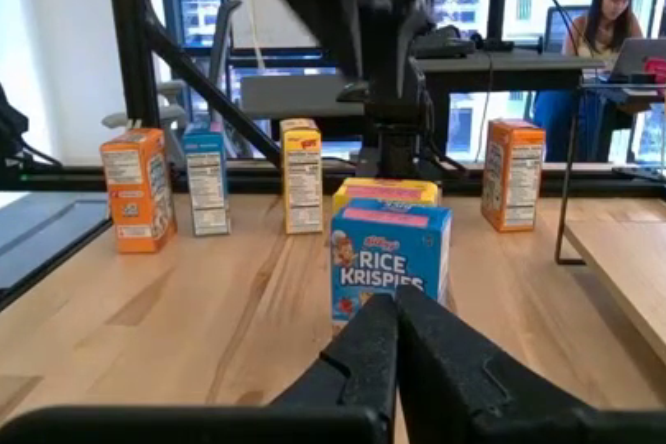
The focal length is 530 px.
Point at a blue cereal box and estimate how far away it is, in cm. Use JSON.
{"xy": [388, 235], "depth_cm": 33.9}
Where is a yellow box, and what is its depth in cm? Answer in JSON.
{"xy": [407, 191], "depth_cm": 39.2}
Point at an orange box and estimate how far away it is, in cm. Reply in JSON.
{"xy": [132, 153], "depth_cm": 54.5}
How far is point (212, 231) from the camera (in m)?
0.632
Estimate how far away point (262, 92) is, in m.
1.262
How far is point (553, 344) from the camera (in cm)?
42.2
